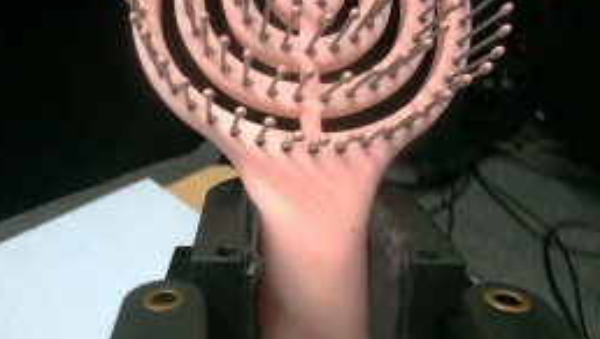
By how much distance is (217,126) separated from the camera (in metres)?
0.083

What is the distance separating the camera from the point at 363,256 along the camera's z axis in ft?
0.292

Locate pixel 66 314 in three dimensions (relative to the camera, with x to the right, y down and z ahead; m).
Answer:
(-0.175, 0.109, 0.360)

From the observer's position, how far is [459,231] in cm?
151.3

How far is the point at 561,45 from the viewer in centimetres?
173.6

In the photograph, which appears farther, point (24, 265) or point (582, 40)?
point (582, 40)

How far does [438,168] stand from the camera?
5.431 ft

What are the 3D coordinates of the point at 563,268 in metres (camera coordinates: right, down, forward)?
(0.697, 0.265, 1.393)

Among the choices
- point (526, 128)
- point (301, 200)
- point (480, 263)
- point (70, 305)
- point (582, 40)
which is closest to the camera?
point (301, 200)

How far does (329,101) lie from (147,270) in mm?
356

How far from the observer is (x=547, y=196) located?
1669 millimetres

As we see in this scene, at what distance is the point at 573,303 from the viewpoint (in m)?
1.292

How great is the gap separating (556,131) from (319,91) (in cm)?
209.6

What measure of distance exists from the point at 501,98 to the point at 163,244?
1552 mm

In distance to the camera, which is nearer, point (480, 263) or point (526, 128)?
point (480, 263)

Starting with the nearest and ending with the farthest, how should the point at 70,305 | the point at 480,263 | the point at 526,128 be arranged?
the point at 70,305
the point at 480,263
the point at 526,128

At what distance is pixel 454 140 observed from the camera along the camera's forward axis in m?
1.585

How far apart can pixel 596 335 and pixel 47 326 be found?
1.252 metres

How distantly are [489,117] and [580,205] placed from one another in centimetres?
38.7

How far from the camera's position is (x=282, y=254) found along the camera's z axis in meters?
0.087

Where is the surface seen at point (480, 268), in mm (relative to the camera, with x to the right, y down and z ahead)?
(478, 266, 1386)

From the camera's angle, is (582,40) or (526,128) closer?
(582,40)

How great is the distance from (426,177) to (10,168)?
4.338 ft
